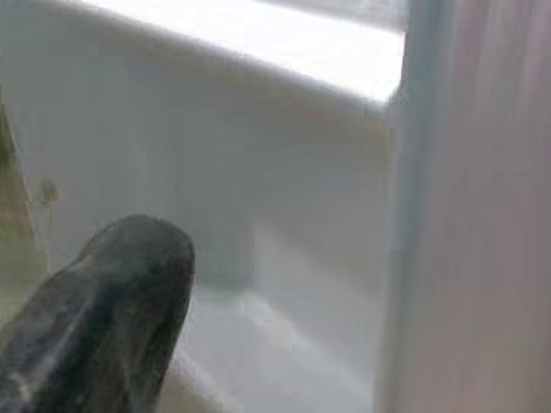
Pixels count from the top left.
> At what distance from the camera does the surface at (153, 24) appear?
300 millimetres
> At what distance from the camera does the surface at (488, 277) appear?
164 millimetres
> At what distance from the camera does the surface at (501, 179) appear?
150 millimetres
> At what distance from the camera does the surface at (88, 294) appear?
72 millimetres
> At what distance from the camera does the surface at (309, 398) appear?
333 millimetres
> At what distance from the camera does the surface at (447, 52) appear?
139 millimetres
